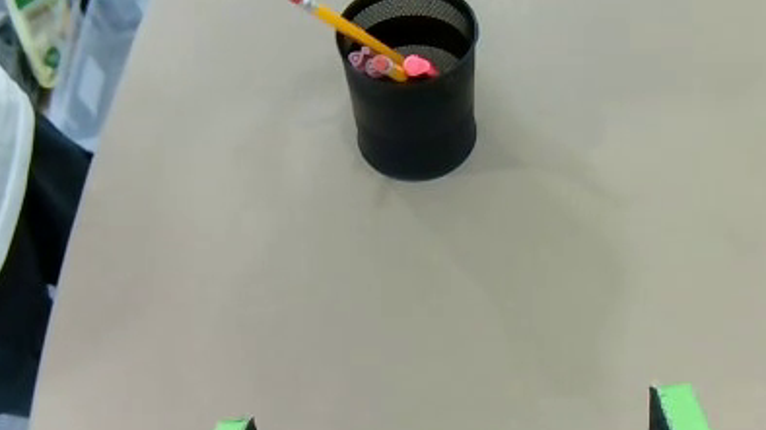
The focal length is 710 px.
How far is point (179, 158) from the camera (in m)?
0.48
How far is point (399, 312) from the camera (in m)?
0.42
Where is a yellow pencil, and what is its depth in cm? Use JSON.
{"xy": [358, 34], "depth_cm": 36.8}
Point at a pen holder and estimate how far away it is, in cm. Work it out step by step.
Position in the image: (415, 123)
Endpoints: (348, 81), (473, 81)
Size in pixels = 473 - 348 = 125 px
Real size ≈ 7.2 cm
Distance = focal length · real size / size in pixels = 710 · 7.2 / 125 = 40.9 cm
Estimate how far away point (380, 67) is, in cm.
38.1
